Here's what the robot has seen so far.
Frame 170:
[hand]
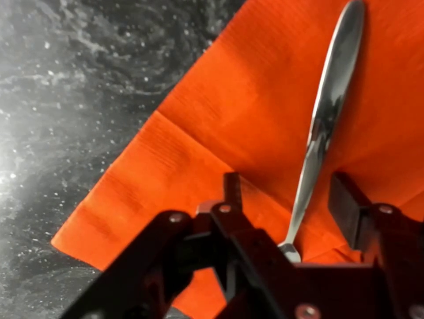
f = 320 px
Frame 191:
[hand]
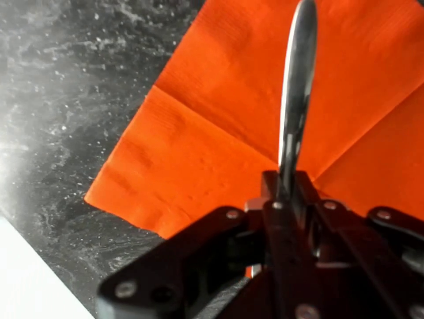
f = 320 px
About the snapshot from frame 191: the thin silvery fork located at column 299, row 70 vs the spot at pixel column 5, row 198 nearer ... the thin silvery fork located at column 299, row 70
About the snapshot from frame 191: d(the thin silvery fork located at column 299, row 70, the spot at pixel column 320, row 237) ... 2.7 in
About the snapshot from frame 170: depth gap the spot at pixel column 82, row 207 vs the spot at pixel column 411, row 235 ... 3.6 in
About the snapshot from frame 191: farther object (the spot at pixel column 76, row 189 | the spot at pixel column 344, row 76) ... the spot at pixel column 76, row 189
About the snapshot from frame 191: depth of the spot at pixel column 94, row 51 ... 7.6 in
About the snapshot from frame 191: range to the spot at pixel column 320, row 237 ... 4.8 in
